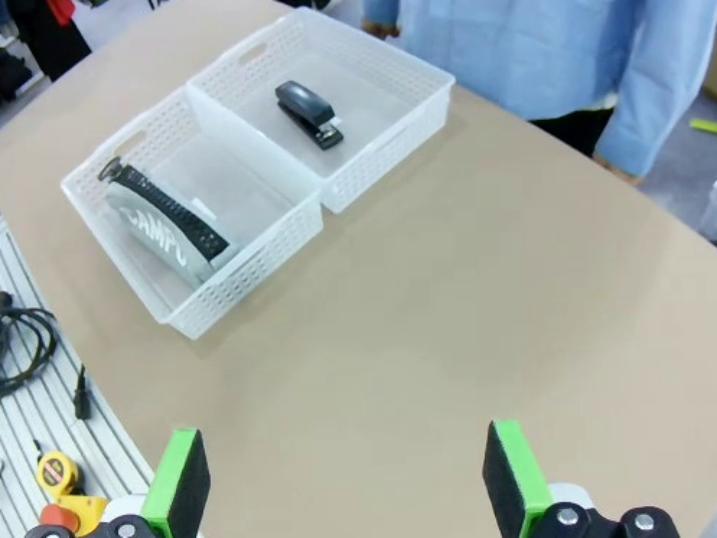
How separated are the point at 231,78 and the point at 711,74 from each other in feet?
6.70

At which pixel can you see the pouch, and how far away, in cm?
(163, 218), 51.6 cm

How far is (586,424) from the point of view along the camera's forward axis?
1.456 feet

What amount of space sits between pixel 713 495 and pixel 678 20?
19.36 inches

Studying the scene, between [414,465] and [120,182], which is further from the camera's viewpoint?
[120,182]

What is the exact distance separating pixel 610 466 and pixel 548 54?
48.5 centimetres

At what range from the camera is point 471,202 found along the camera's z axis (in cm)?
58.3

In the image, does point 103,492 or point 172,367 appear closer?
point 172,367

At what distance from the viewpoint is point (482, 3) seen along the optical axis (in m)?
0.60

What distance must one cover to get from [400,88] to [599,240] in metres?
0.32

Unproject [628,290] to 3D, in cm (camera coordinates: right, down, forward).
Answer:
(28.5, 2.1, 50.4)

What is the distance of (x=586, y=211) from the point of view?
1.831 feet

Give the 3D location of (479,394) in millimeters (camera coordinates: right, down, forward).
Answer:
(114, 117, 474)

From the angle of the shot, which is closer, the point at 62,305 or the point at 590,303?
the point at 590,303

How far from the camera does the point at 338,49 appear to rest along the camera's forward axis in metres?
0.71

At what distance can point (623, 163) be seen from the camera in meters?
0.60

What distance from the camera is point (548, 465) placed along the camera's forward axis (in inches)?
16.96

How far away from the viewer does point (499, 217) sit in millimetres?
569
